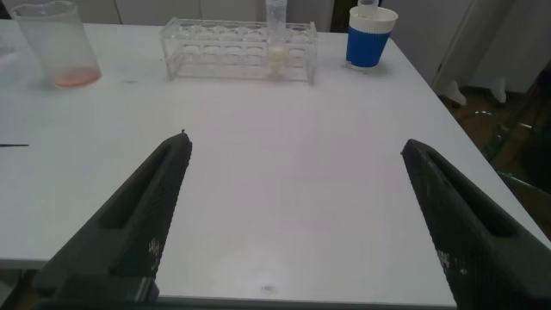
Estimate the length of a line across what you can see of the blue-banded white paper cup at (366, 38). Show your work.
Physical span ≈ 6.1 cm
Edge pixels: (348, 37), (386, 40)
Span in pixels = √((386 - 348)² + (40 - 37)²) = 38 px
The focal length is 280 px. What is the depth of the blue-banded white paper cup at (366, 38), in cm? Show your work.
Distance = focal length × physical span / span in pixels = 280 × 6.1 / 38 = 44.9 cm
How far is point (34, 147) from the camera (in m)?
0.331
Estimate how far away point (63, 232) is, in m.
0.249
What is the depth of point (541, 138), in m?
1.241
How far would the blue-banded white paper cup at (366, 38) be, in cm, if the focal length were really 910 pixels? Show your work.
Distance = focal length × physical span / span in pixels = 910 × 6.1 / 38 = 146.1 cm
